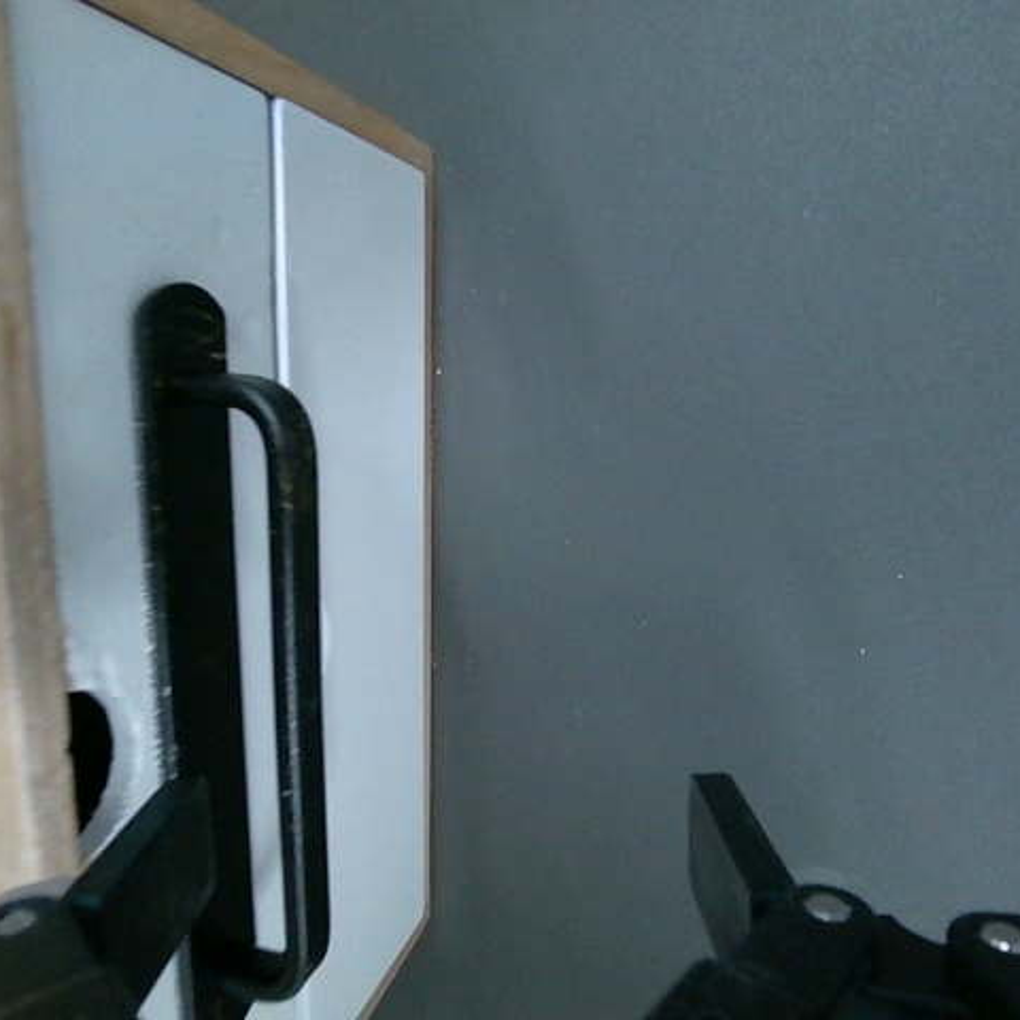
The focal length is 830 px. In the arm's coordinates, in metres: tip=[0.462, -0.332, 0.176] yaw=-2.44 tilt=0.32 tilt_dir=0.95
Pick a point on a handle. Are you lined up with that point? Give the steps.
Handle: at (188, 402)
Where the gripper would land: (618, 597)
Gap right in the picture ≈ -0.071 m
Gap up in the picture ≈ 0.085 m
Picture right, in the arm's axes = (cos(yaw), sin(yaw)) = (cos(-2.44), sin(-2.44)) = (-0.764, -0.645)
Picture up, in the arm's axes = (-sin(yaw), cos(yaw)) = (0.645, -0.764)
Move = gap right × picture right + gap up × picture up = -0.071 × (-0.764, -0.645) + 0.085 × (0.645, -0.764) = (0.109, -0.019) m
Goal = tip + move = (0.462, -0.332) + (0.109, -0.019) = (0.571, -0.351) m
Distance to move = √(0.109² + (-0.019)²) = 0.111 m
Lined up (within 0.02 m)? 0.111 ≥ 0.02, so no
